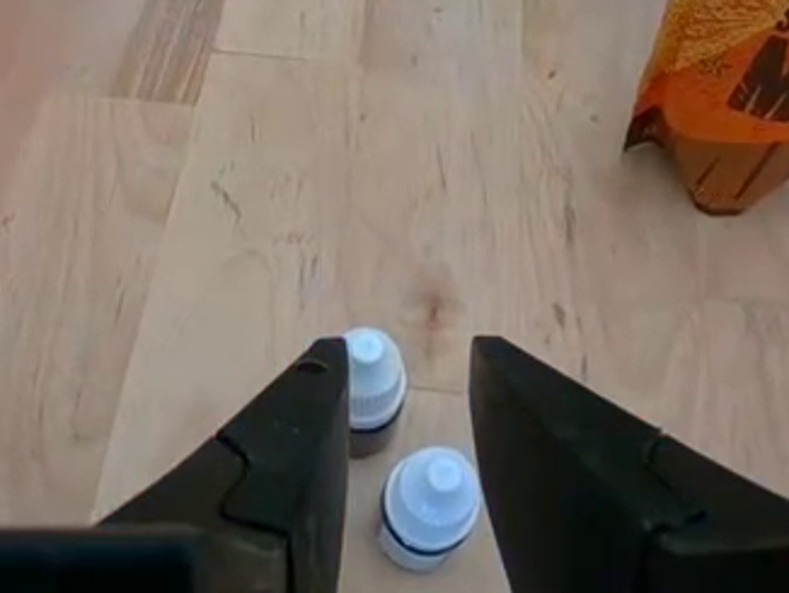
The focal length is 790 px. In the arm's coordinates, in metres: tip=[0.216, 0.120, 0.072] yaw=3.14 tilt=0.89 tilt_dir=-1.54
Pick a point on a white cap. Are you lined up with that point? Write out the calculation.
White cap: at (378, 376)
Going straight down, the gripper lands at: (400, 451)
Error right in the picture ≈ -0.004 m
Error up in the picture ≈ 0.013 m
Picture right, in the arm's axes = (cos(yaw), sin(yaw)) = (cos(3.14), sin(3.14)) = (-1.000, 0.002)
Picture up, in the arm's axes = (-sin(yaw), cos(yaw)) = (-0.002, -1.000)
Move = error right × picture right + error up × picture up = -0.004 × (-1.000, 0.002) + 0.013 × (-0.002, -1.000) = (0.004, -0.013) m
Goal = tip + move = (0.216, 0.120) + (0.004, -0.013) = (0.220, 0.107) m
Length of the move = √(0.004² + (-0.013)²) = 0.014 m
Lined up (within 0.02 m)? 0.014 < 0.02, so yes
